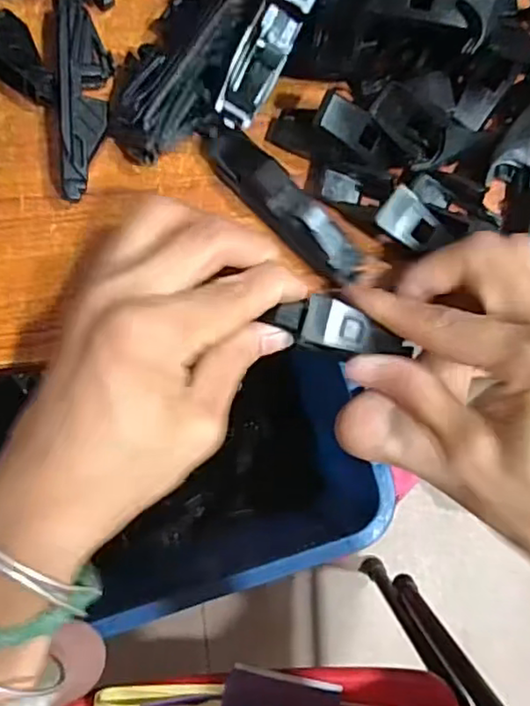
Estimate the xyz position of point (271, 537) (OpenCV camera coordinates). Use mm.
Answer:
(7, 198, 692)

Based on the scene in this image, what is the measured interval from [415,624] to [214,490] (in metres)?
0.255

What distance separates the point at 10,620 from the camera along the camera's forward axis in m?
0.208

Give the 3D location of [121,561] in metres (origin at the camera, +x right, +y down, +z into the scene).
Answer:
(-0.153, 0.223, 0.688)

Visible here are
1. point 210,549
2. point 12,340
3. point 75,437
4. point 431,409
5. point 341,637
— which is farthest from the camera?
point 341,637

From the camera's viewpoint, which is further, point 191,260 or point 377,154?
point 377,154

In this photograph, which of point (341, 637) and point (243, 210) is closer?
point (243, 210)

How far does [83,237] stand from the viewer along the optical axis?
249 millimetres

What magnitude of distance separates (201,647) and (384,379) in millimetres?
682

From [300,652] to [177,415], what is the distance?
2.377ft

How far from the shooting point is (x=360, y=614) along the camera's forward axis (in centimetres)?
82.2

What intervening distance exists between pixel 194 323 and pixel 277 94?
0.395 feet

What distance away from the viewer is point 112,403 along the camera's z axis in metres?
0.189

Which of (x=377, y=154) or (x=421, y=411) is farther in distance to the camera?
(x=377, y=154)

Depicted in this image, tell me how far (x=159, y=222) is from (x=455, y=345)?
10.8 cm

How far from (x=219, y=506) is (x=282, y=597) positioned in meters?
0.211

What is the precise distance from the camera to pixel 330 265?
246 millimetres

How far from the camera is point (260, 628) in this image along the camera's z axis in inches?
32.45

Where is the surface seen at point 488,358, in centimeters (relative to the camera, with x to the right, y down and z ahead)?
(7.2, 0.2, 20.6)

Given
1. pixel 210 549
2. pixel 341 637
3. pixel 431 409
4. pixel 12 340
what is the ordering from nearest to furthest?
1. pixel 431 409
2. pixel 12 340
3. pixel 210 549
4. pixel 341 637

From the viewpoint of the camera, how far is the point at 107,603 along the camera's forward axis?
0.685m

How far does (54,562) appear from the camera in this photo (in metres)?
0.202

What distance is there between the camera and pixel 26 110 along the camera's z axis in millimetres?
252
